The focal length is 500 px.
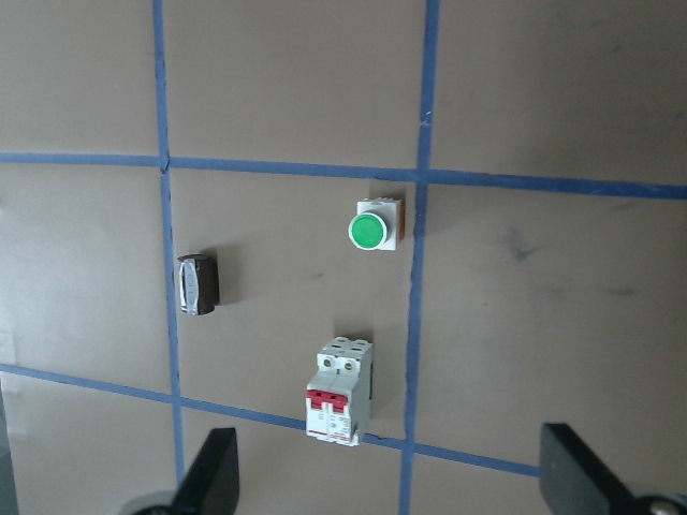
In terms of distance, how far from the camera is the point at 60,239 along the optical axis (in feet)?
1.658

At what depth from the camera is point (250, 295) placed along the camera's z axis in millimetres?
454

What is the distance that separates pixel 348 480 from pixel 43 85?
474 millimetres

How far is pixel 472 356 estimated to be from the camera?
1.332 ft

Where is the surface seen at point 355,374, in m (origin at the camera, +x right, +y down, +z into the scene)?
(0.006, 0.093, 0.391)

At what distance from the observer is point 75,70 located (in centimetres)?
46.1

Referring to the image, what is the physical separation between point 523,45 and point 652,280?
0.192 meters

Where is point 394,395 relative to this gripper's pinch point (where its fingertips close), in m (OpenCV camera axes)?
(0.028, 0.062, 0.272)

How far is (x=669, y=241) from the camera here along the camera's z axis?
34.9 centimetres

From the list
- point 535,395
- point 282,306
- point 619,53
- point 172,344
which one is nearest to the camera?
point 619,53

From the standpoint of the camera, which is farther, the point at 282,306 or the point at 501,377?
the point at 282,306

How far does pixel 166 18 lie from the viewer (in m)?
0.425

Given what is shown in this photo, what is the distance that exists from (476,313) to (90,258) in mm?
378

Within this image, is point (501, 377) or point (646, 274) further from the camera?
point (501, 377)

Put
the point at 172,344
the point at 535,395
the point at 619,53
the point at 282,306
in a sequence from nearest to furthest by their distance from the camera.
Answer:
the point at 619,53
the point at 535,395
the point at 282,306
the point at 172,344

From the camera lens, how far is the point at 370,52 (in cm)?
38.2

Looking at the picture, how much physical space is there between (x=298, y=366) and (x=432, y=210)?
0.612 ft

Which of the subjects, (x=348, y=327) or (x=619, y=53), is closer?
(x=619, y=53)

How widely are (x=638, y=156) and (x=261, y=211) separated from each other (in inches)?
11.56

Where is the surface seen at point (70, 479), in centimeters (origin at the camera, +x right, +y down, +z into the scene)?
(-32.0, 25.7, 57.0)

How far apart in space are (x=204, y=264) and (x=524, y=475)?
12.85 inches

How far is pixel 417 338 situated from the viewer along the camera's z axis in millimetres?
416

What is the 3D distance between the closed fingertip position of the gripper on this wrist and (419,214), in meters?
0.257

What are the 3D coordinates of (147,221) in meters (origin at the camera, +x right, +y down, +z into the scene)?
(-0.190, -0.033, 0.470)

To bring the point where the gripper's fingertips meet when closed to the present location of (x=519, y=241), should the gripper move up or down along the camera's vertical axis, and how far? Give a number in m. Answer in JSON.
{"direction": "up", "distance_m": 0.070}

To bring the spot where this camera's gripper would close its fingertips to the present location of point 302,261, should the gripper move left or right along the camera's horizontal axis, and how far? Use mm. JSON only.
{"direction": "left", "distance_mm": 52}

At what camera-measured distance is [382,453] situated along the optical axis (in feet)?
1.464
